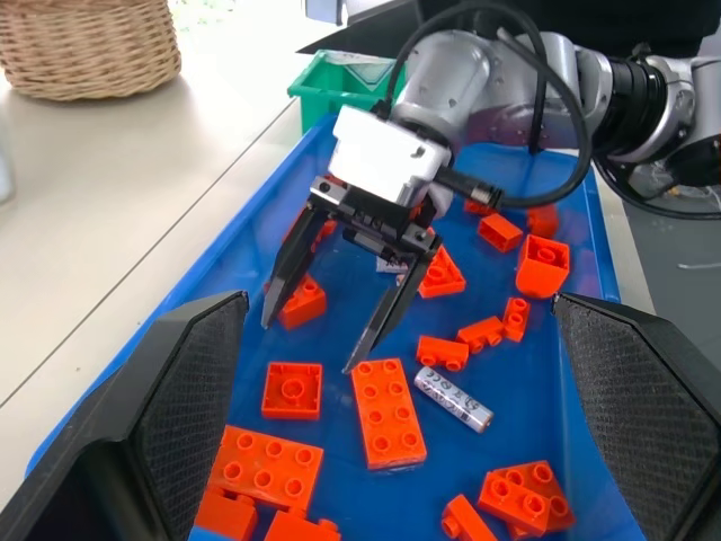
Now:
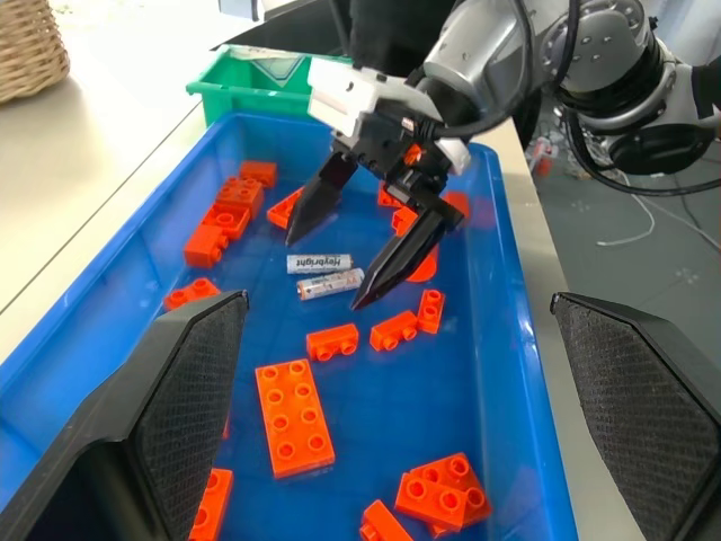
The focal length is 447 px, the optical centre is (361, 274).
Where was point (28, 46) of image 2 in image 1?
[152, 47]
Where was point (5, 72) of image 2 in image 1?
[131, 70]
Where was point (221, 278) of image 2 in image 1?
[314, 269]
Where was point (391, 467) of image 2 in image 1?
[473, 465]
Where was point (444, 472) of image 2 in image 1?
[527, 477]
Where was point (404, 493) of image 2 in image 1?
[488, 491]
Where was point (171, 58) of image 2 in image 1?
[268, 59]
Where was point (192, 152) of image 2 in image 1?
[295, 150]
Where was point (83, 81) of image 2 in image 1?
[191, 79]
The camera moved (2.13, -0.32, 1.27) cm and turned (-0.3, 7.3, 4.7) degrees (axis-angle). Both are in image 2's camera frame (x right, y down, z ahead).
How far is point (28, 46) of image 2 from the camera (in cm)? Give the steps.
Same point in image 1: (152, 47)
Lens distortion: small
Corrected for the turn = (152, 47) rotated by (0.3, -7.3, -4.7) degrees = (57, 49)
Shift in x = 57 − 28 = 29 px
Pixels from centre = 57 − 361 = -304 px
Depth = (focal length × move right − pixels from centre × move ahead) / shift = (447 × 2.13 − (-304) × 1.27) / 29 = (952.11 − (-386.08)) / 29 = 1338.19 / 29 = 46.1 cm
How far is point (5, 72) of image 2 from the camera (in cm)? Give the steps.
Same point in image 1: (131, 70)
Lens distortion: too large to triangulate
Depth ≈ 44.1 cm
